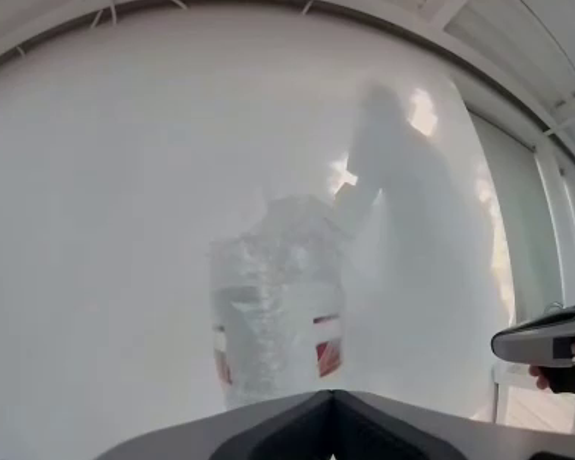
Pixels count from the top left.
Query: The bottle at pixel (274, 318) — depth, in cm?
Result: About 31.9 cm.
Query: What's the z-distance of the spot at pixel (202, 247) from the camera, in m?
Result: About 0.590 m.
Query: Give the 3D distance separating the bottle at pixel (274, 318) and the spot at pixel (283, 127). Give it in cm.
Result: About 64.8 cm.
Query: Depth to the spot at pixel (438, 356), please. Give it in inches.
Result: About 22.0 in.
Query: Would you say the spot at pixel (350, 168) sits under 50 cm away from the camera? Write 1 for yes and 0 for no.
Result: 0
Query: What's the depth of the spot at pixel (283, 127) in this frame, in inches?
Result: About 29.7 in.
